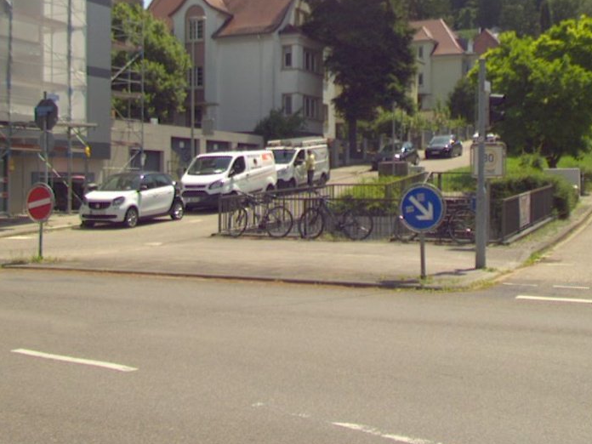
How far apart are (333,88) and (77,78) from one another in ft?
115

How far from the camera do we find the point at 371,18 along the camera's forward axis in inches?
2040

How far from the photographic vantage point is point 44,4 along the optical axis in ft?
86.9

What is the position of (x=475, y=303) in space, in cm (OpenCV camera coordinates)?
(212, 92, 1020)

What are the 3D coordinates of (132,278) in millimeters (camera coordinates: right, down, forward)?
(-2489, 820, 12925)

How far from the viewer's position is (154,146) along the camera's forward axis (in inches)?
1504

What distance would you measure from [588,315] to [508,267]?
229 inches

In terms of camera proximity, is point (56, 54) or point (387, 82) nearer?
point (56, 54)

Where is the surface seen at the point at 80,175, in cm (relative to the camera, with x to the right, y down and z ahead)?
(-814, -173, 3190)

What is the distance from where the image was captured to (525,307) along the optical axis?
32.0 ft

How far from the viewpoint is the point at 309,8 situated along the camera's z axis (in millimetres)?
54339

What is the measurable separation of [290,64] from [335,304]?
4978 cm

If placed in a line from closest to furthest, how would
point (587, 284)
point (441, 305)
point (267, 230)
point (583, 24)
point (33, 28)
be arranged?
point (441, 305), point (587, 284), point (267, 230), point (33, 28), point (583, 24)

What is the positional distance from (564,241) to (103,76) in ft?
64.2

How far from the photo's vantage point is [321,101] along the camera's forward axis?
2229 inches

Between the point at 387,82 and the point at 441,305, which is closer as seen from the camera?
the point at 441,305

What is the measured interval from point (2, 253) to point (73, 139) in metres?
9.73

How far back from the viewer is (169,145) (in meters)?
39.3

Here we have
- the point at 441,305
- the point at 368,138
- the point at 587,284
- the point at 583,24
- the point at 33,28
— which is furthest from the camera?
the point at 368,138

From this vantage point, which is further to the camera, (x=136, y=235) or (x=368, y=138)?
(x=368, y=138)

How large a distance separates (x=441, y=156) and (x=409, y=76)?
5657 millimetres

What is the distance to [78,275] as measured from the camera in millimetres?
13367

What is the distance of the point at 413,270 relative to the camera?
13.3 m
